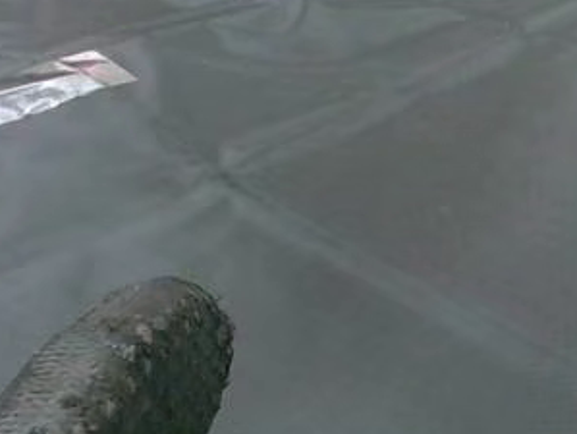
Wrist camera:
estimated depth of point 560,27 (cm): 45.5
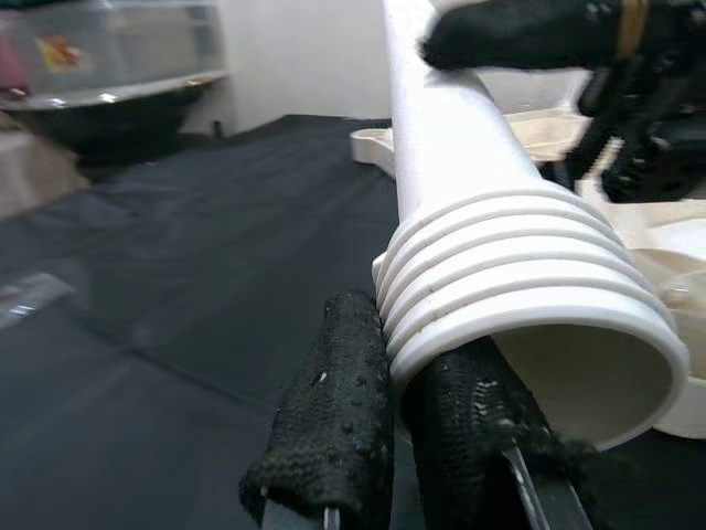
estimated depth of point 138,27 (cm): 79.4
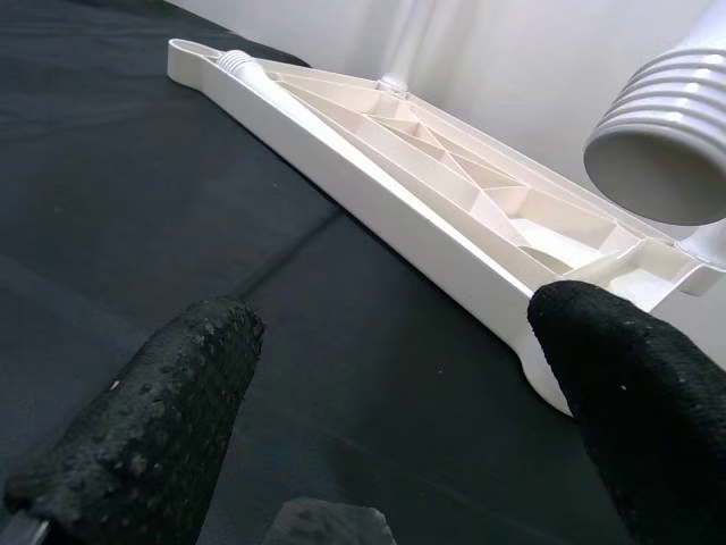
estimated depth of point 235,310 (cm): 8.7
